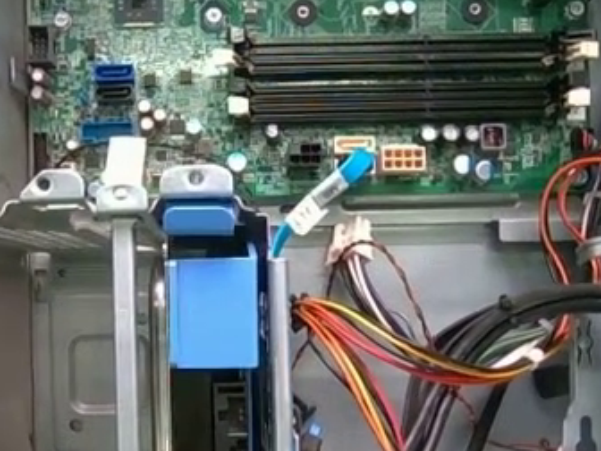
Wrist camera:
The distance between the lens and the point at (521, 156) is 13 in.
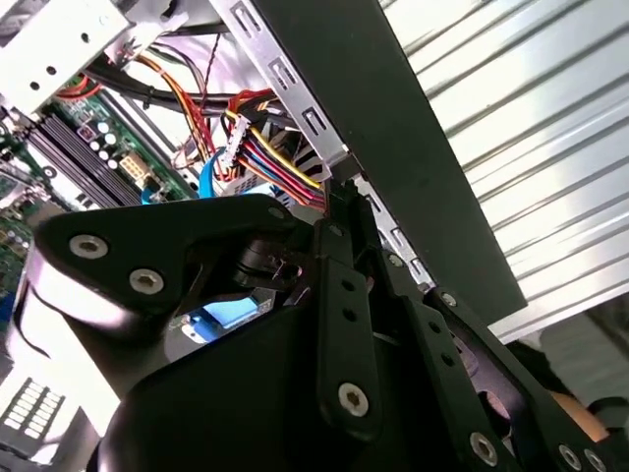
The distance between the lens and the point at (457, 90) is 13 in.
